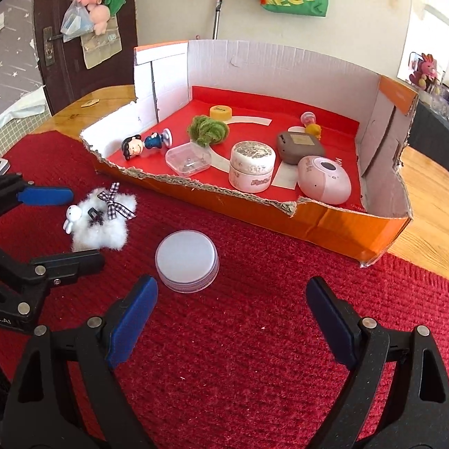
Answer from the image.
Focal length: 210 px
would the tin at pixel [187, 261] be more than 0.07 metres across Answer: No.
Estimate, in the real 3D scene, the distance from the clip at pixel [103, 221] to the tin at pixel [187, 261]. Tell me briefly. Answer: Around 0.079 metres, point to point.
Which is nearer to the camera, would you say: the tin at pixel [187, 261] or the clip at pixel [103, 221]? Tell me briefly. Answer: It looks like the tin is nearer.
